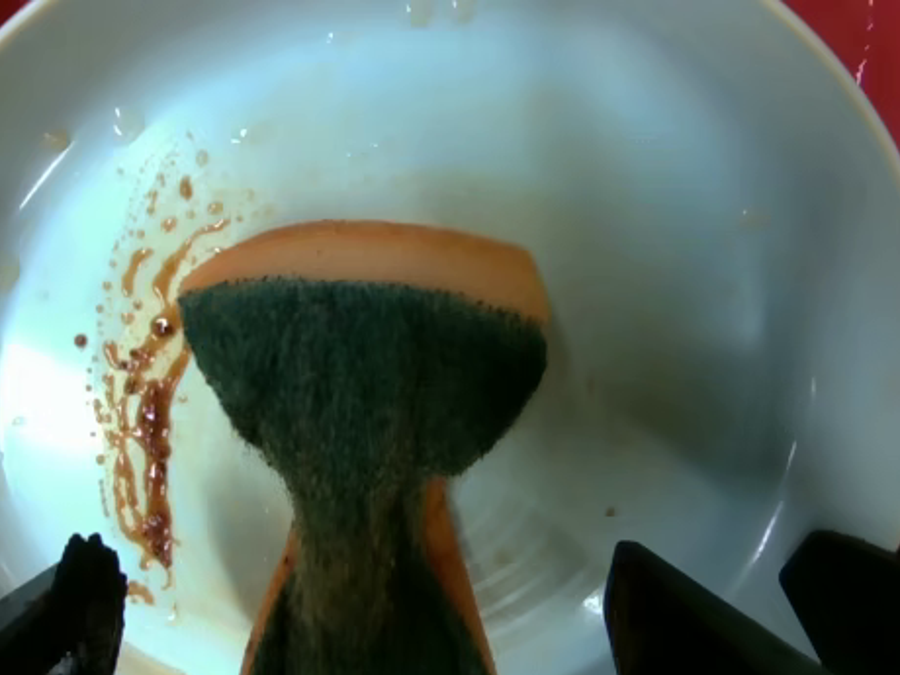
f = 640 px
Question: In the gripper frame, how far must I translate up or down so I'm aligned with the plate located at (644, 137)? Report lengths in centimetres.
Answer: up 5.8 centimetres

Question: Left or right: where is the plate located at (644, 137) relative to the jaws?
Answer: right

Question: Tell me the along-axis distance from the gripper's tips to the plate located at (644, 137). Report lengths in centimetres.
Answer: ~4.4 centimetres

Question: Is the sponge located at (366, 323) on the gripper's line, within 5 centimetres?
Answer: yes

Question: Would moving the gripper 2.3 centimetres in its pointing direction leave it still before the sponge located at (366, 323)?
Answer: no

